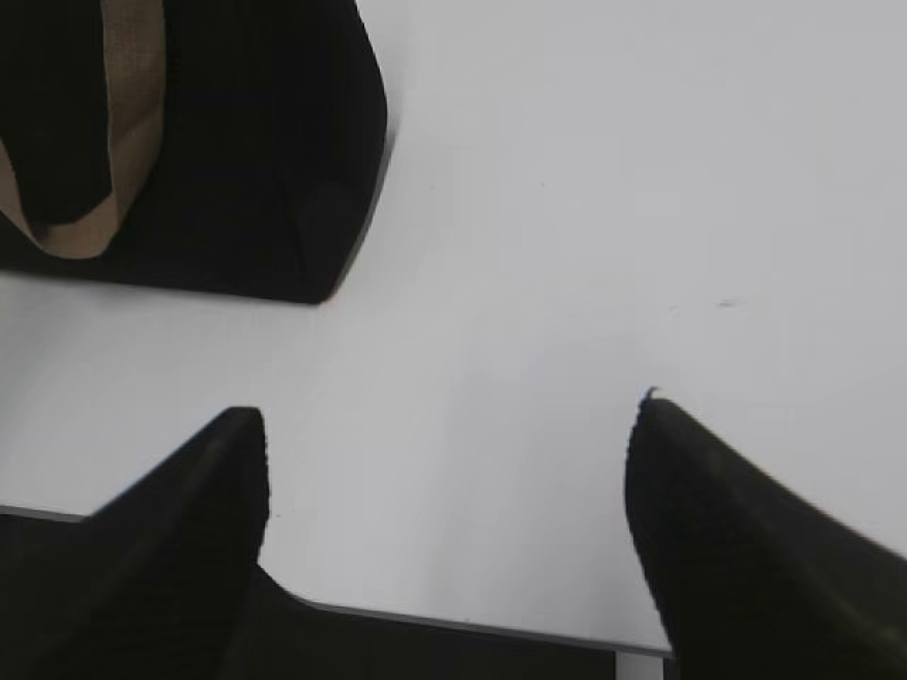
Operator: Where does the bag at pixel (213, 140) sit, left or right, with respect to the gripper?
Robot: Hmm, left.
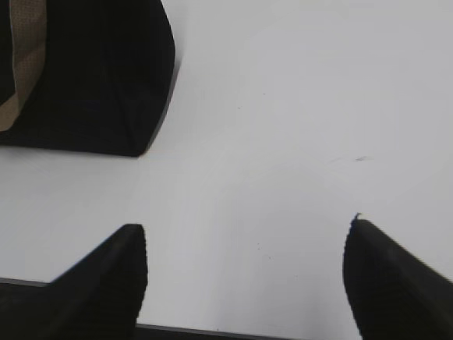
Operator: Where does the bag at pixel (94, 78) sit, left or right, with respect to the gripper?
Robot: Hmm, left.
